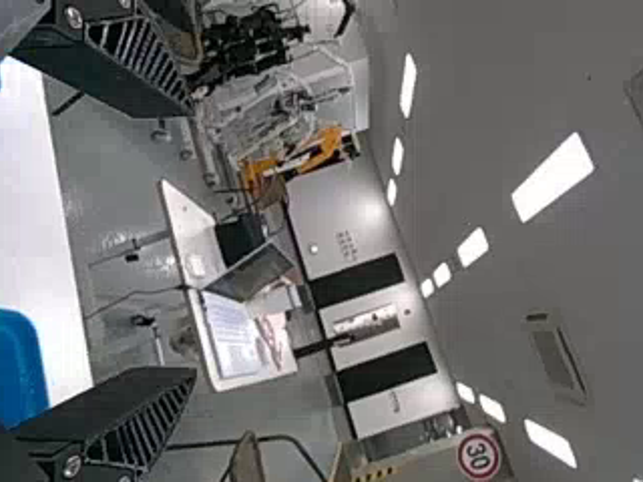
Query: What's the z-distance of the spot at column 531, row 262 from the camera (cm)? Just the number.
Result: 383.4
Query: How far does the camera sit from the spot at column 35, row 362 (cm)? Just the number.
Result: 37.4
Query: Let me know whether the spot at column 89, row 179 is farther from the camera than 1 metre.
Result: yes
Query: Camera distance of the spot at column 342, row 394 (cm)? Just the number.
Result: 864.0
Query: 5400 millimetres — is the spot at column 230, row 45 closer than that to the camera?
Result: yes
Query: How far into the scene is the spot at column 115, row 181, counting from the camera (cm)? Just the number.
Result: 261.8
